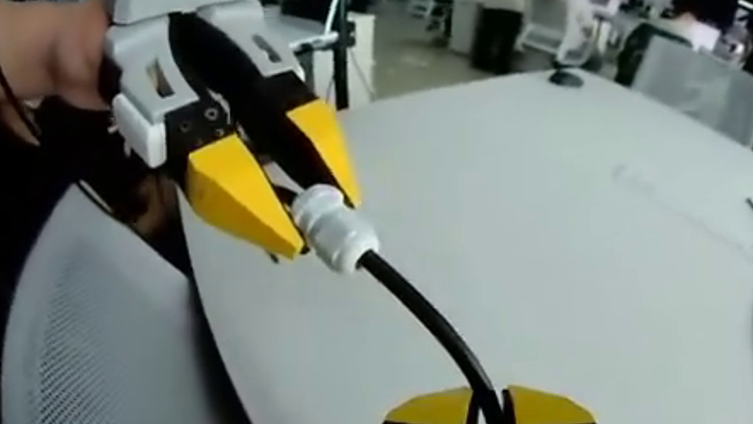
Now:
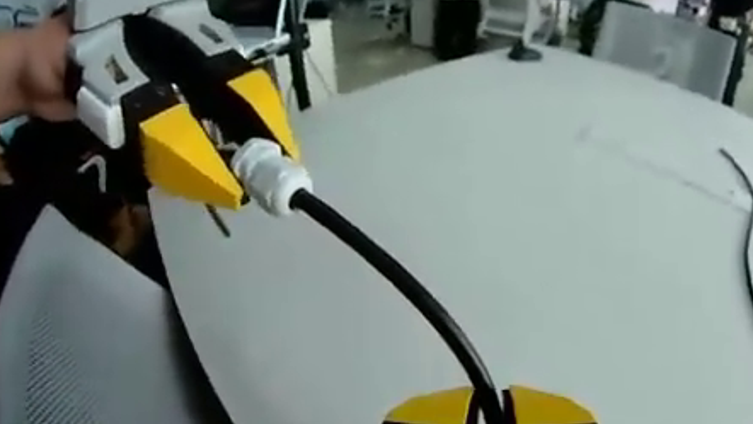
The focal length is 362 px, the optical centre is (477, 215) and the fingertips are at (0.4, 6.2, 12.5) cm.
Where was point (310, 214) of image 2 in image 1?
[370, 272]
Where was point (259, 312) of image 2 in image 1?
[288, 318]
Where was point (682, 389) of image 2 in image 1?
out of view
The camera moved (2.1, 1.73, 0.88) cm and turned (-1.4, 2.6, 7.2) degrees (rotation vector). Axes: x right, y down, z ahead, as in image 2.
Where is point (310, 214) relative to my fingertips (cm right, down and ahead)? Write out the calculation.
Match in image 1: (370, 272)
Lens distortion: too large to triangulate
Depth: about 10.6 cm
Right of the camera: about -5.3 cm
Down from the camera: about 0.0 cm
Offset = (right, down, depth) - fingertips = (-5.3, 0.0, 10.6) - (0.4, 6.2, 12.5) = (-5.7, -6.2, -1.9) cm
Between the fingers? no
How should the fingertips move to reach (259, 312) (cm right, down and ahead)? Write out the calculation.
Match in image 1: (288, 318)
Lens distortion: too large to triangulate
Depth: about 26.5 cm
Right of the camera: about -18.9 cm
Down from the camera: about 8.5 cm
Offset = (right, down, depth) - fingertips = (-18.9, 8.5, 26.5) - (0.4, 6.2, 12.5) = (-19.3, 2.3, 14.0) cm
Between the fingers? no
